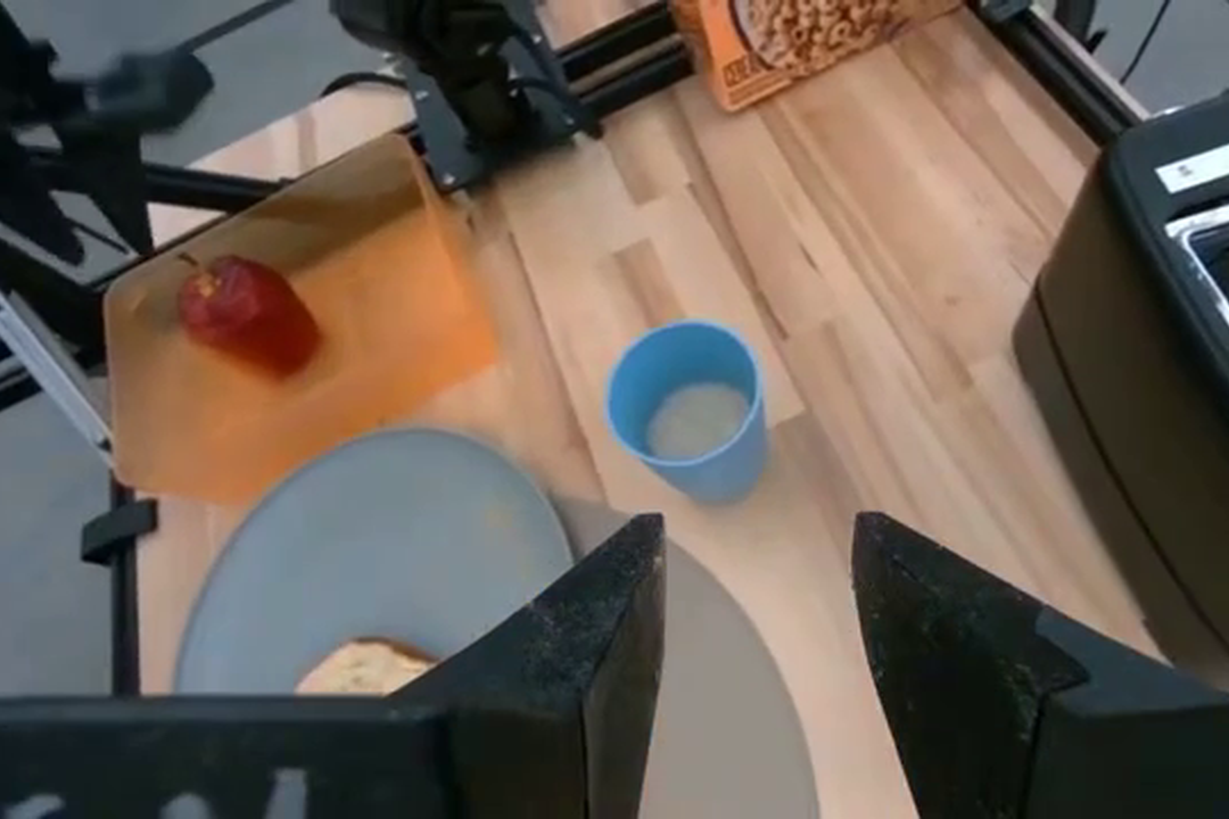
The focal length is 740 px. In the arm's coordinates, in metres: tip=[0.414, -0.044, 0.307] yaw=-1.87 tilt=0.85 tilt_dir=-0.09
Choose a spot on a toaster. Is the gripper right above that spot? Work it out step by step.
Toaster: at (1221, 340)
Spot straight below the gripper: (857, 714)
Gap right in the image ≈ 0.148 m
Gap up in the image ≈ 0.111 m
Image right, in the arm's axes = (cos(yaw), sin(yaw)) = (cos(-1.87), sin(-1.87)) = (-0.295, -0.956)
Image up, in the arm's axes = (-sin(yaw), cos(yaw)) = (0.956, -0.295)
Move = gap right × image right + gap up × image up = 0.148 × (-0.295, -0.956) + 0.111 × (0.956, -0.295) = (0.062, -0.174) m
Target = tip + move = (0.414, -0.044) + (0.062, -0.174) = (0.476, -0.218) m
Length of the move = √(0.062² + (-0.174)²) = 0.185 m
Lined up (within 0.02 m)? 0.185 ≥ 0.02, so no
